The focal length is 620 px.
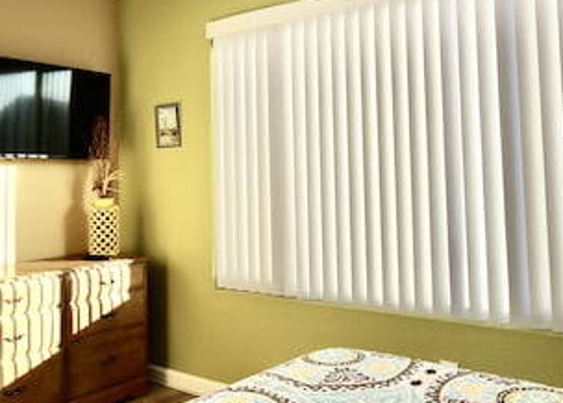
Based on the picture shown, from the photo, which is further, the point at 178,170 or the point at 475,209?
the point at 178,170

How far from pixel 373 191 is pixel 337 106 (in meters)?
0.47

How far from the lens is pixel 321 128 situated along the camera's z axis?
10.5ft

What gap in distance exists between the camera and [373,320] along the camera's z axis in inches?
122

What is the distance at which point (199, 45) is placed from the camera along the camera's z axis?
374 centimetres

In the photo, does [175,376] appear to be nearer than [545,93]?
No

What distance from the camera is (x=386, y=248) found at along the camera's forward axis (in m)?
3.03

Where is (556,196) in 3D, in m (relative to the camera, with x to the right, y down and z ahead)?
(1.10, -0.02, 2.50)

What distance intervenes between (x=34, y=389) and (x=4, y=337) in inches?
13.2

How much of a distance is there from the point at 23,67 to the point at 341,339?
91.1 inches

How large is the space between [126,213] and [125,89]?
84 cm

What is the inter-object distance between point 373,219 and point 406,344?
60 cm

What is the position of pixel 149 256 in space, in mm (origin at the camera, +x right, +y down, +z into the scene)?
(-855, 340, 4111)

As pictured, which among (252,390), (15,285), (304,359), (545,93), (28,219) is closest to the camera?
(252,390)

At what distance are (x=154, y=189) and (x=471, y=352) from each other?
2.18 meters

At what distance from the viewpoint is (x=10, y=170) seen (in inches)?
143

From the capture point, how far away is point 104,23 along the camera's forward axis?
4.14 meters

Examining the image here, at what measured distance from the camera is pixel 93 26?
407 centimetres

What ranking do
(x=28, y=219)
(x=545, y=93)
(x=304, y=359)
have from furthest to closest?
(x=28, y=219) → (x=545, y=93) → (x=304, y=359)

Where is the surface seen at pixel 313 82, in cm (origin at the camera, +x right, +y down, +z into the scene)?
(17, -63, 320)

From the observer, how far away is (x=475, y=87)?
8.76 feet

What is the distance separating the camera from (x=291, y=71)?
329cm

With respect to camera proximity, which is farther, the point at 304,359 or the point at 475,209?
the point at 475,209
